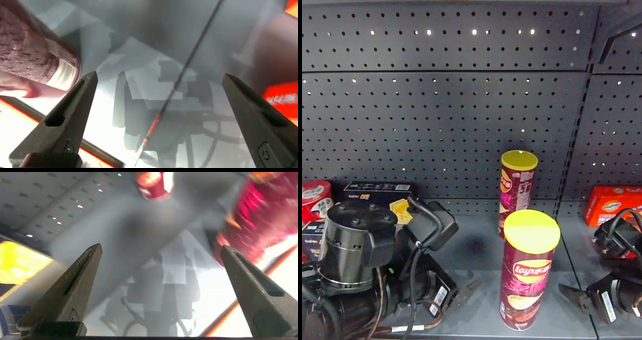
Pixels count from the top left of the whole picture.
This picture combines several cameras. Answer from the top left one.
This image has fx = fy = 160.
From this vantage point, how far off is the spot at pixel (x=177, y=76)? 7.5 in
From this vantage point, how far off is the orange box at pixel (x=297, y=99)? 5.3 in
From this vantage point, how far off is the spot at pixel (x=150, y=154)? 6.7 in
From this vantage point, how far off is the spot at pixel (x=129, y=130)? 6.9 in
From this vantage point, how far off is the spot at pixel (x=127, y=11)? 8.1 in
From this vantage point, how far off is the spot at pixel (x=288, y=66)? 7.8 in
